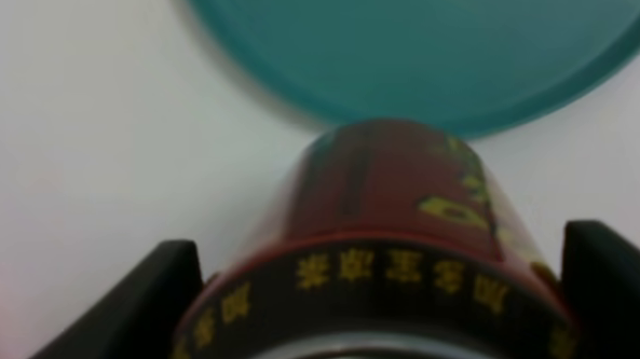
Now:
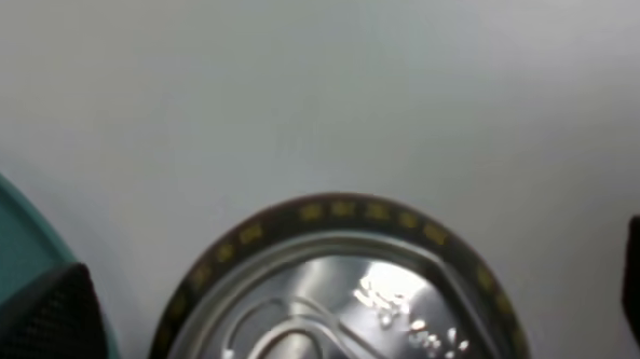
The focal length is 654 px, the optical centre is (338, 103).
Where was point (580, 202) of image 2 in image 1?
out of view
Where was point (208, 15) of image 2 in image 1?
out of view
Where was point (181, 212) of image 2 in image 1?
out of view
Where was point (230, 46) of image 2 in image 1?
out of view
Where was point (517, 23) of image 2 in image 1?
out of view
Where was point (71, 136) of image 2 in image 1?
out of view
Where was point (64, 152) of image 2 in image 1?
out of view
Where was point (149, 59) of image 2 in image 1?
out of view
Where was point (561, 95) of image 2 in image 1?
out of view
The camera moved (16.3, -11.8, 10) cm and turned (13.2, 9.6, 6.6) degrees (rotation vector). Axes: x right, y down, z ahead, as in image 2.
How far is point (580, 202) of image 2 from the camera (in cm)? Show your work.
In image 1: out of view, so can't triangulate
Depth by eye ≈ 19.0 cm
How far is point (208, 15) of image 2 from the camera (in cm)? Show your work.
In image 1: out of view, so can't triangulate
Depth by eye ≈ 19.9 cm
